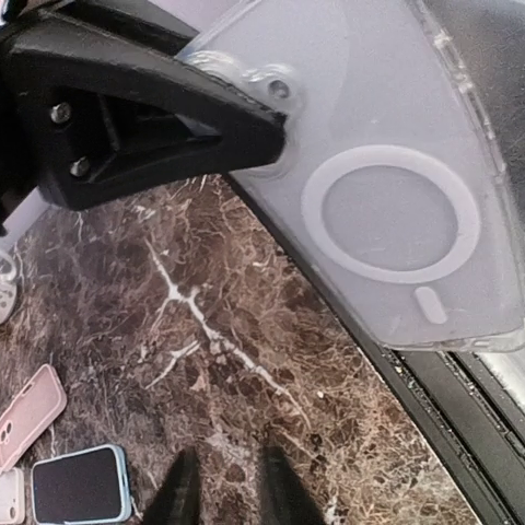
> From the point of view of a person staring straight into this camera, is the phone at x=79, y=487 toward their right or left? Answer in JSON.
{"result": "right"}
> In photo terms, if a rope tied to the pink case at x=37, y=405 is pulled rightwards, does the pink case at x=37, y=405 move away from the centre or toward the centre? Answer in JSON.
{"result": "toward the centre"}
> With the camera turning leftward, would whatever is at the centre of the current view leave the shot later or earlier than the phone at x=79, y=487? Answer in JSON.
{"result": "earlier"}
